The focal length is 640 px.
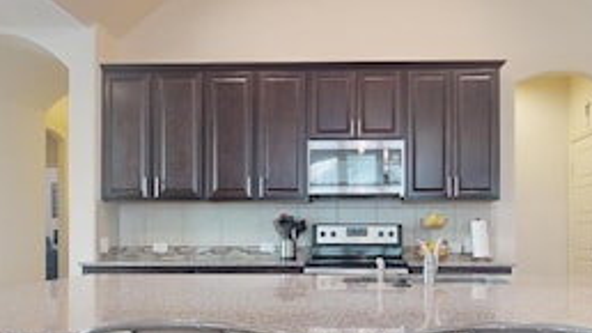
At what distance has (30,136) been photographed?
20.0 feet

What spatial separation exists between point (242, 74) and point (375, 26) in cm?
111

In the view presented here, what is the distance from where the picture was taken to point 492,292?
2.19 metres

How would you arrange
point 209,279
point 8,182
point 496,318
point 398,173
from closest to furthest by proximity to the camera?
point 496,318 < point 209,279 < point 398,173 < point 8,182

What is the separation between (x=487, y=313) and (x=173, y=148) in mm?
3442

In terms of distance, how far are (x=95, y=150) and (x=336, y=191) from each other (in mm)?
1752

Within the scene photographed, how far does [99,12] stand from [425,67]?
2.31m

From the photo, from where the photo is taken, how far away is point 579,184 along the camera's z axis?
5.63 meters

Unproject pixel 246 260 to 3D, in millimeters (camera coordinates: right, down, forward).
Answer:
(-349, 710, 4768)

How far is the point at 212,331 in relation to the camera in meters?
1.16

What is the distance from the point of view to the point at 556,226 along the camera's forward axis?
19.5ft

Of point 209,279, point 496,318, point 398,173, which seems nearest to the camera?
point 496,318

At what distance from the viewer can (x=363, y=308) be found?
1827 millimetres

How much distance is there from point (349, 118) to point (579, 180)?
95.6 inches

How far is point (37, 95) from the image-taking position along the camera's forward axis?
617 centimetres

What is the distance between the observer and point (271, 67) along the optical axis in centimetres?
476

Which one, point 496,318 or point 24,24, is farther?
point 24,24

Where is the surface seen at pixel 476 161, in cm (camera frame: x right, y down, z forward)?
(130, -2, 452)

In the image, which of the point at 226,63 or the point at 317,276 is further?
the point at 226,63

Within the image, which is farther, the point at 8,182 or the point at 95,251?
the point at 8,182

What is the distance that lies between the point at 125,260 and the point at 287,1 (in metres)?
2.33

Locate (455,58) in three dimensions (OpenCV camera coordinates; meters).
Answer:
(1.23, -0.81, 4.92)

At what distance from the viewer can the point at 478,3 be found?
499cm
